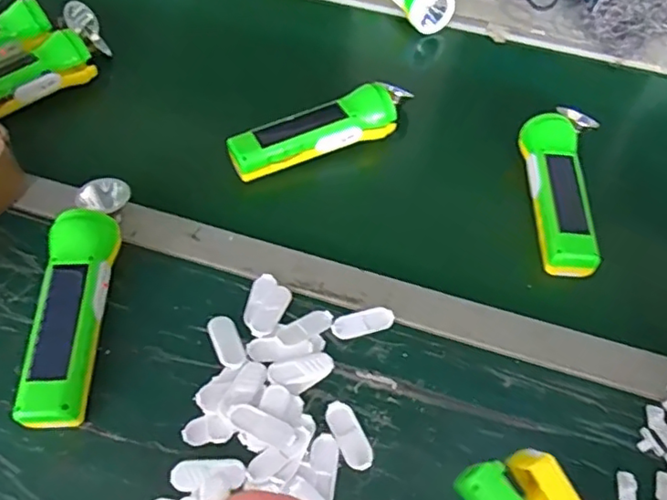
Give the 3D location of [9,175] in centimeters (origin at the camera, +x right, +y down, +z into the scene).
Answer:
(-28.5, -6.5, 51.5)

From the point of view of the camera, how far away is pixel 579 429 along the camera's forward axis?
0.432 meters

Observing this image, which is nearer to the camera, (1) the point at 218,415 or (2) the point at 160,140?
(1) the point at 218,415

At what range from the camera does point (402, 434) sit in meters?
0.425

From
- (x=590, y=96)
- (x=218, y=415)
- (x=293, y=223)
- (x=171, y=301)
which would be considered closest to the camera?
(x=218, y=415)

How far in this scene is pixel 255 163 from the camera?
55.4 centimetres

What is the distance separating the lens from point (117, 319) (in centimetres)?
47.4

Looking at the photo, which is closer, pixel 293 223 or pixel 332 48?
pixel 293 223

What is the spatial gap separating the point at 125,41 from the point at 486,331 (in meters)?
0.551

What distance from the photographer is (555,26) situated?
754mm

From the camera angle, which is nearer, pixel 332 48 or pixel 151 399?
pixel 151 399

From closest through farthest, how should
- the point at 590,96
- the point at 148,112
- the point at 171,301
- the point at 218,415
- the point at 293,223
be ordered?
the point at 218,415 → the point at 171,301 → the point at 293,223 → the point at 148,112 → the point at 590,96

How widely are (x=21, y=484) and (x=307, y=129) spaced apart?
1.241ft

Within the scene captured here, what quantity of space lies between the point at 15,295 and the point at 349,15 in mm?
531

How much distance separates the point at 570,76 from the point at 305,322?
28.47 inches

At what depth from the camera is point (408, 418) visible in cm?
43.2

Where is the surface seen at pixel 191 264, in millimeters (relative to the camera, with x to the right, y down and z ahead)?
(-124, 12, 509)

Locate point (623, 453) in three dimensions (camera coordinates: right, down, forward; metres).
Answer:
(0.208, 0.146, 0.420)

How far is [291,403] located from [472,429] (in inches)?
5.29

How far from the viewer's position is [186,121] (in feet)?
2.428

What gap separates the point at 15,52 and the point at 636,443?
710mm

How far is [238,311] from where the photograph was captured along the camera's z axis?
1.567 ft

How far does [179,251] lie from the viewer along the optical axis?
1.694 ft
